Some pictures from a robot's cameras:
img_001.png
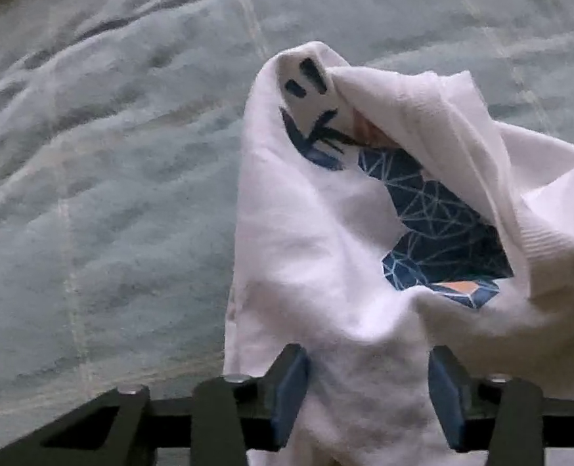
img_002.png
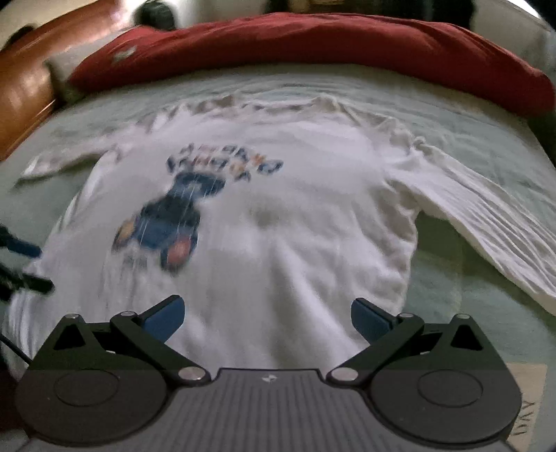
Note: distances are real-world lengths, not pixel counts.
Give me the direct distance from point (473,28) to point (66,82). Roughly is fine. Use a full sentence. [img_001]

The straight-line distance between point (473,28) and point (66,82) is 29 centimetres.

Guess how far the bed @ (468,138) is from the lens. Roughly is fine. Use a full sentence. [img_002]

Seen from the camera, the bed @ (468,138) lies at a depth of 28 centimetres.

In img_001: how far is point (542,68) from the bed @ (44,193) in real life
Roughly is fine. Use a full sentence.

The bed @ (44,193) and point (542,68) sit about 35 centimetres from each other.

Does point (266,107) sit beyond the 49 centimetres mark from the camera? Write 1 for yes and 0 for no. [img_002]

0

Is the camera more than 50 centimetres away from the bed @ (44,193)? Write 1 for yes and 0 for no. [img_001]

0

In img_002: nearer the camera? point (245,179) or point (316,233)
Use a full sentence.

Out of point (245,179) and point (316,233), closest to the camera is point (316,233).

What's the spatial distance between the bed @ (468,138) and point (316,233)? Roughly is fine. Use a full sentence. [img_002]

Going straight from the bed @ (468,138) to point (316,233) covers 31 centimetres.

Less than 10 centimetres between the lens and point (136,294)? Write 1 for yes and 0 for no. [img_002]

0

